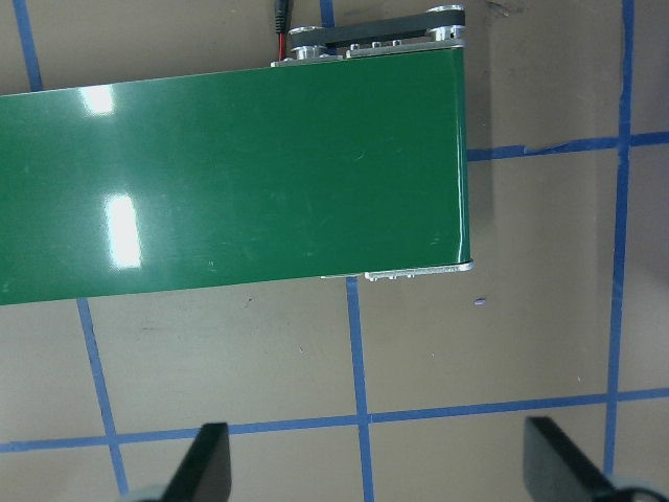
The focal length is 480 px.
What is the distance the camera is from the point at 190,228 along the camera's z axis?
0.350 metres

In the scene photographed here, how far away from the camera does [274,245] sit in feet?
1.152

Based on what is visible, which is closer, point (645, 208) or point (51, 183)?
point (51, 183)

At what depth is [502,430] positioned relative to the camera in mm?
463

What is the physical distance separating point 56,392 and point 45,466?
8.4 centimetres

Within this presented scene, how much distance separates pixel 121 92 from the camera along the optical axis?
0.331m

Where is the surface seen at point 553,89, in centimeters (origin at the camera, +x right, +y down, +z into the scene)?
(17.3, -12.9, 39.2)

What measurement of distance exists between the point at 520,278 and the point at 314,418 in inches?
9.08

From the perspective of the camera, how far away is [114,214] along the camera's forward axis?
34.8cm

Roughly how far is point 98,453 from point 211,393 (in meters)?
0.131

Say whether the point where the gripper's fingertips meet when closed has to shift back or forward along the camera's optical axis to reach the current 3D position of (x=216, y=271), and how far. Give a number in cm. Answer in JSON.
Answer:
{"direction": "forward", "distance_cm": 19.5}

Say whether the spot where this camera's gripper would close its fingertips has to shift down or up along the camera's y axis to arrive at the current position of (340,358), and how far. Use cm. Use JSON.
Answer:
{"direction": "down", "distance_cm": 4.2}

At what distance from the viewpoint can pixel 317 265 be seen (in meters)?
0.353

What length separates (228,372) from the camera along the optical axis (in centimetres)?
44.9

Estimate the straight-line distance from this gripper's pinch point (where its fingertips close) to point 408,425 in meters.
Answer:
0.325

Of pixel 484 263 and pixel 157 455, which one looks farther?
pixel 157 455

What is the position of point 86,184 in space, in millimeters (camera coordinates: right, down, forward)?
(-181, -45, 343)

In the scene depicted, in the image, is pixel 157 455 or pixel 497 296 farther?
pixel 157 455

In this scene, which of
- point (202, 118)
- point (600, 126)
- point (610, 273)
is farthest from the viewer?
point (610, 273)

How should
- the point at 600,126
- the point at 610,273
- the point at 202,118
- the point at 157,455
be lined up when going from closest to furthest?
the point at 202,118 → the point at 600,126 → the point at 610,273 → the point at 157,455

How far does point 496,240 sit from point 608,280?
4.34 inches

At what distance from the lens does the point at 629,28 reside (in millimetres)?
381

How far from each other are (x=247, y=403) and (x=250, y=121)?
26.5cm

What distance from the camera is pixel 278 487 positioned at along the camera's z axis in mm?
477

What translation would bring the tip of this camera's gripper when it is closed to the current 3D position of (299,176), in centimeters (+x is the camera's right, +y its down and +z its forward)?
(-4.0, -11.1, 18.2)

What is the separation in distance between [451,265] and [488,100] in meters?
0.144

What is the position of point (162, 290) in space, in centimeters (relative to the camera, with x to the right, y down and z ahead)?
(-13.2, 3.1, 35.7)
